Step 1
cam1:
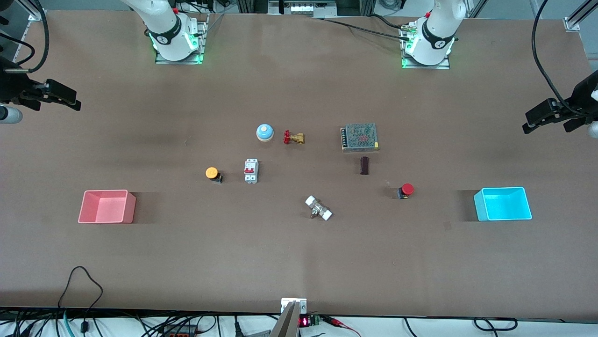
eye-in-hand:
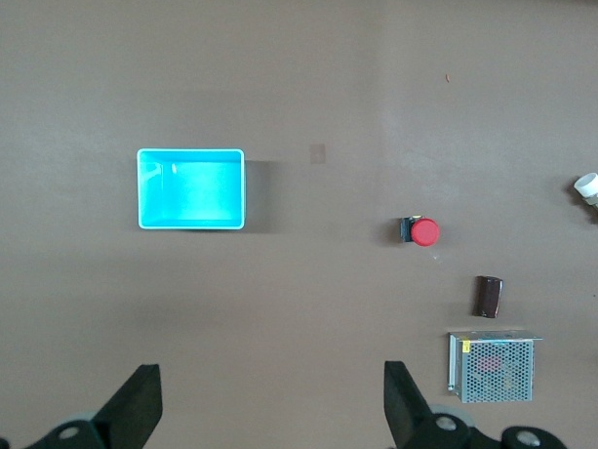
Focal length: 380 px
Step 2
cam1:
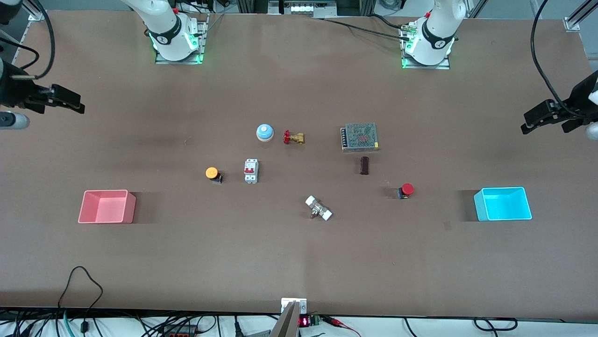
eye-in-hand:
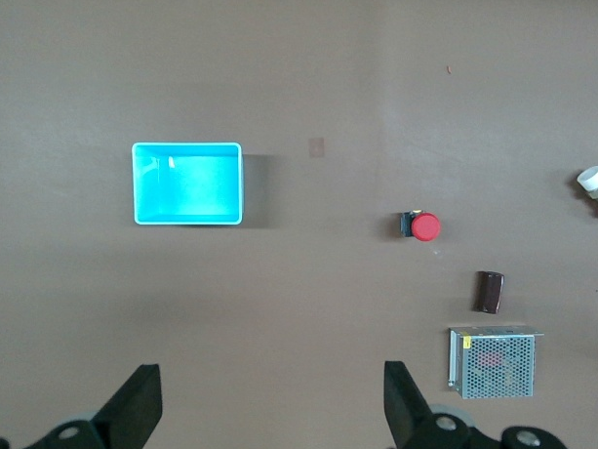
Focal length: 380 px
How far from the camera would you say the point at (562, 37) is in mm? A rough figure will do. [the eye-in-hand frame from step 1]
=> roughly 574 mm
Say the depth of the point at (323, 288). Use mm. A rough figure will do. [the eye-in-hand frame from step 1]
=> roughly 595 mm
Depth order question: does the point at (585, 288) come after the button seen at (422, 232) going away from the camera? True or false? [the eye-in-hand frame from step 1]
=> true
